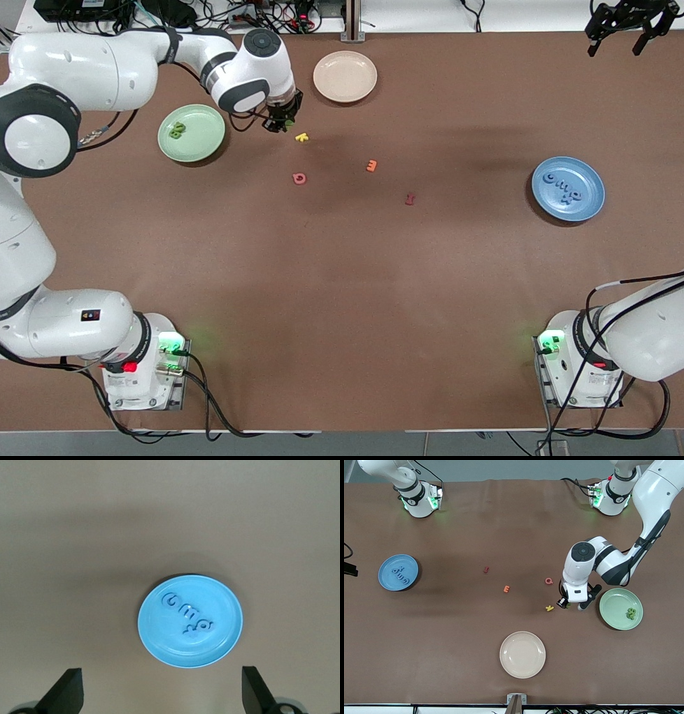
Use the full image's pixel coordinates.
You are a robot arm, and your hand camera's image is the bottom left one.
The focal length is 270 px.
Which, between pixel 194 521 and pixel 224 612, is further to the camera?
pixel 224 612

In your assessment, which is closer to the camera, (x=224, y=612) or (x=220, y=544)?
(x=220, y=544)

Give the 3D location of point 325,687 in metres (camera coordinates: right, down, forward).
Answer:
(0.348, 0.224, 0.599)

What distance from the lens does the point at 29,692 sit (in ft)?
1.963

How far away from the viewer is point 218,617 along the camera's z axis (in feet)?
1.734

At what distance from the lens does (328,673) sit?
58.5cm

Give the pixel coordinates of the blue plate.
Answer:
(157, 645)

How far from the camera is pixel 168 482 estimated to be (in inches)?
17.46

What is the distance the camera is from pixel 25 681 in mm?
588

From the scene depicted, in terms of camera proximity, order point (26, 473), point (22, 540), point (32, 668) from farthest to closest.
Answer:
point (32, 668) → point (22, 540) → point (26, 473)

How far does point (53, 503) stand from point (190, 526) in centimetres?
23.6

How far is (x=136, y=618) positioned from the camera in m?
0.535

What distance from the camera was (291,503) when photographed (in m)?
0.455

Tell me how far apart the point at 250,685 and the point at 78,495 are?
1.391ft

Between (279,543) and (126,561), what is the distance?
280mm

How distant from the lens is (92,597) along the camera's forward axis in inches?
20.42

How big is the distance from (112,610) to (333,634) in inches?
17.77

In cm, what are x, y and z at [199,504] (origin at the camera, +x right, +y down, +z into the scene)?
(5.1, -14.2, 45.6)
